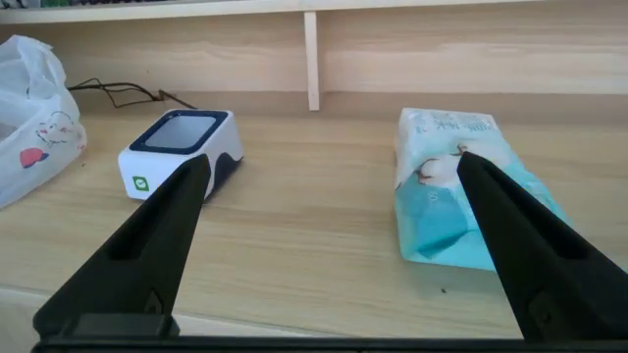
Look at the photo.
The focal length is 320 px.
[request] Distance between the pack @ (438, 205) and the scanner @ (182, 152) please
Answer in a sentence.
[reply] The Euclidean distance from the pack @ (438, 205) to the scanner @ (182, 152) measures 249 mm.
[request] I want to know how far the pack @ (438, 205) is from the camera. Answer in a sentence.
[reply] Along the camera's viewing axis, the pack @ (438, 205) is 236 mm out.
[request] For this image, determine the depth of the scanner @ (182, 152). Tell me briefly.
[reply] The scanner @ (182, 152) lies at roughly 328 mm from the camera.
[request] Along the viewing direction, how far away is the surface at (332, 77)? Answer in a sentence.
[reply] In this image, the depth of the surface at (332, 77) is roughly 617 mm.
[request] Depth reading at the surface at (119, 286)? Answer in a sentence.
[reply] The image puts the surface at (119, 286) at a depth of 68 mm.
